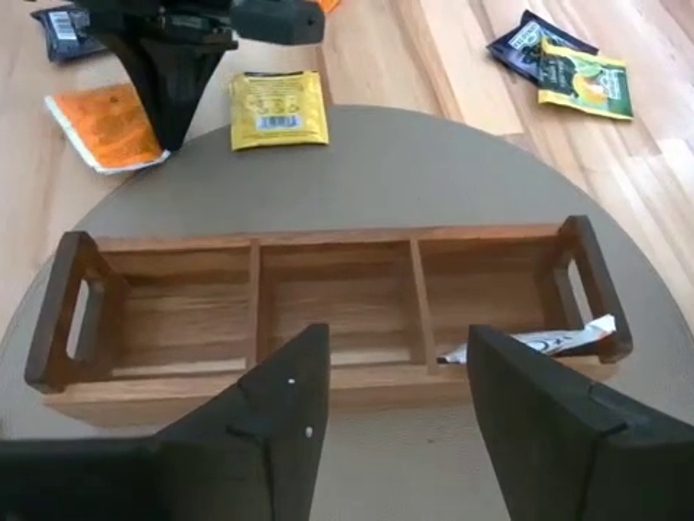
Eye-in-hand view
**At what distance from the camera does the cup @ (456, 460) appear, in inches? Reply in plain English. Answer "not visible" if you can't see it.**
not visible

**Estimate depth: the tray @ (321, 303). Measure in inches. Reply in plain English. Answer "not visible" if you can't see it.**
About 10.1 inches.

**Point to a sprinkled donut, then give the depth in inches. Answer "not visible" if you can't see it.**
not visible

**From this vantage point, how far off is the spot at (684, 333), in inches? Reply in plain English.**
It's 10.3 inches away.

